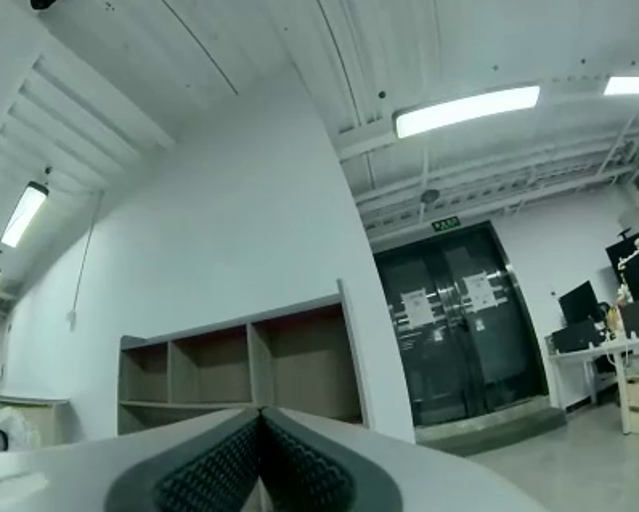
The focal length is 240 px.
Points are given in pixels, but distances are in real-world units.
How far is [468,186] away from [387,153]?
4.606 feet

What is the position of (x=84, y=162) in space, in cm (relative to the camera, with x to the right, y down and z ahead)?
(-189.0, -89.0, 142.5)

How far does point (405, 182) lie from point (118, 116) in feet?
8.32

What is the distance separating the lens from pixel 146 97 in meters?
1.26

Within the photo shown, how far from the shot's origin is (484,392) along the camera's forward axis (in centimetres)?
248.9

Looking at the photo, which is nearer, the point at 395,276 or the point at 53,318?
the point at 53,318

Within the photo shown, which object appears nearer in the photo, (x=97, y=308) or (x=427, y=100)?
(x=97, y=308)

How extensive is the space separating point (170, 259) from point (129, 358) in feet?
1.57

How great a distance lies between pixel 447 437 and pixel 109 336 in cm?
338.8

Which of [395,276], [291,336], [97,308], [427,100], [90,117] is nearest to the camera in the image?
[291,336]

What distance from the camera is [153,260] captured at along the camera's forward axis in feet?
3.32

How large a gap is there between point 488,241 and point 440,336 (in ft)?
4.89

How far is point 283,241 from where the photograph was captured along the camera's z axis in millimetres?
825

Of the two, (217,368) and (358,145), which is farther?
(358,145)

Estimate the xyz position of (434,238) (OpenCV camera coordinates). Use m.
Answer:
(1.651, -0.278, 3.501)

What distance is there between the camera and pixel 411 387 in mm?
2751

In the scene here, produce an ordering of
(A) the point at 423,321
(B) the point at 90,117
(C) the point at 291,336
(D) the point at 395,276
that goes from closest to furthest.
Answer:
(C) the point at 291,336 → (B) the point at 90,117 → (A) the point at 423,321 → (D) the point at 395,276

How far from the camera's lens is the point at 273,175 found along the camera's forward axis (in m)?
0.98

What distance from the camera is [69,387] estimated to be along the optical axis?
84.8cm

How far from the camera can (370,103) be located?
1.80 metres

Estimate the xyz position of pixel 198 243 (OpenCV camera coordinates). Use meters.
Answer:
(-0.510, -0.067, 0.954)

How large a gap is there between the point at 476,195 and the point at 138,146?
3.77 metres

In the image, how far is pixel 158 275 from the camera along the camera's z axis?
95.6 centimetres
